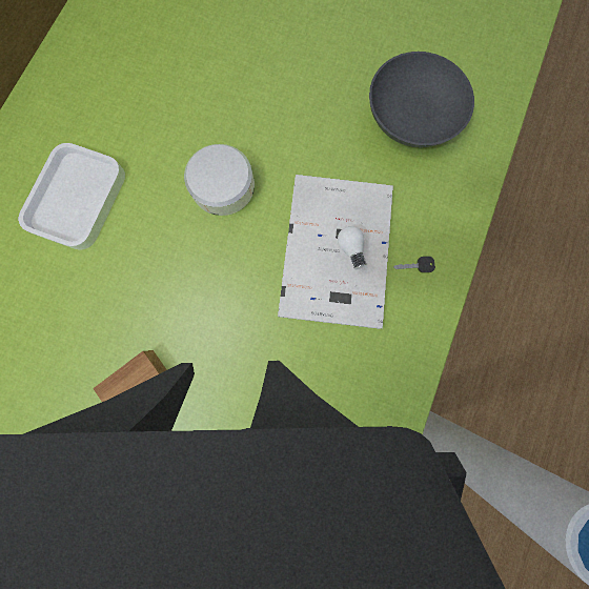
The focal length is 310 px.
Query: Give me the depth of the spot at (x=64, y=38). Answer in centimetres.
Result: 44.7 centimetres, roughly.
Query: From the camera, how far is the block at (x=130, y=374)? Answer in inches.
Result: Approximately 13.8 inches.
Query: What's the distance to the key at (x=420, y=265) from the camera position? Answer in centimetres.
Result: 39.7 centimetres, roughly.
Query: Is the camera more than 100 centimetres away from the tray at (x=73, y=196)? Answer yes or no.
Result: no
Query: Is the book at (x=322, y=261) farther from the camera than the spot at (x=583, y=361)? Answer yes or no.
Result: no
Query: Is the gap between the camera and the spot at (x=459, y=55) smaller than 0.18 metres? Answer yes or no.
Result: no
